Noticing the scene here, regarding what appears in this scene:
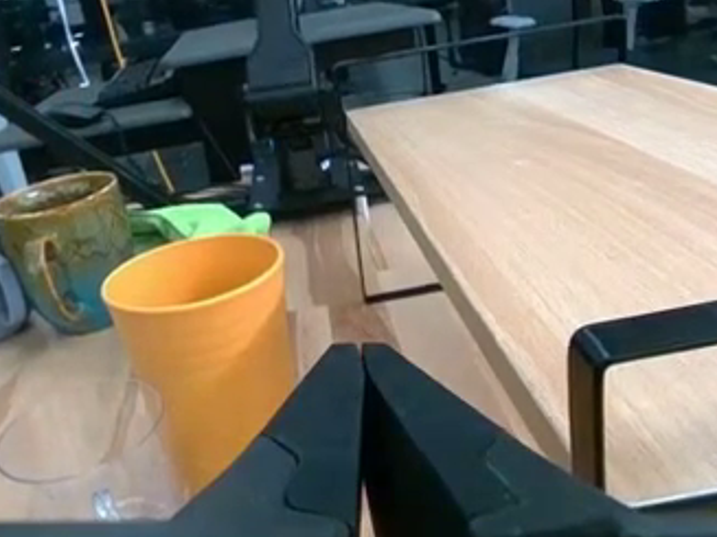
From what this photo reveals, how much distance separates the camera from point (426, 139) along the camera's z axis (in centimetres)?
40.2

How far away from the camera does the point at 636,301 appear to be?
0.206 metres

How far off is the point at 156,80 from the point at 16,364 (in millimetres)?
1008

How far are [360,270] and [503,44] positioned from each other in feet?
10.630

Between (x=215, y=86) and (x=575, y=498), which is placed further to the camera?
(x=215, y=86)

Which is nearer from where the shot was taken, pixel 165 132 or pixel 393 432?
pixel 393 432

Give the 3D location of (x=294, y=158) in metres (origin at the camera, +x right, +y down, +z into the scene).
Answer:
(-0.069, -0.117, 0.758)

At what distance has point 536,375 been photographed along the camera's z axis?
178mm

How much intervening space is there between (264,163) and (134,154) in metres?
0.634

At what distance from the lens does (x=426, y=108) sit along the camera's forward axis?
18.71 inches

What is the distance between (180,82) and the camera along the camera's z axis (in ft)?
4.155

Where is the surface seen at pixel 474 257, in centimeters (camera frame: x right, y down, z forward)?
(3.9, -0.4, 24.8)

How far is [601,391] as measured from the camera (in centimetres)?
12.4

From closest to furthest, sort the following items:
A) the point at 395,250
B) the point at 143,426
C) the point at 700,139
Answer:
the point at 700,139
the point at 143,426
the point at 395,250

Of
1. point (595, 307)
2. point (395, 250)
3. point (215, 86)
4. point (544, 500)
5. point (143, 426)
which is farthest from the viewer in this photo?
point (215, 86)

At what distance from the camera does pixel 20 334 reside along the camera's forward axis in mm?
599

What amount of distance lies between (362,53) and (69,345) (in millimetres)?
853

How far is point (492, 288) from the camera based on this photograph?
0.737 ft

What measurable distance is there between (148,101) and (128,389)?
3.404 feet

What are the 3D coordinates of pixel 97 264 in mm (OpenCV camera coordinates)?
(-207, -4, 553)

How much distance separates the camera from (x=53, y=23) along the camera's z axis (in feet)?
12.662

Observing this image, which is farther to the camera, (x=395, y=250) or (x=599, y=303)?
(x=395, y=250)

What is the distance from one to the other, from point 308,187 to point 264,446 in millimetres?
715
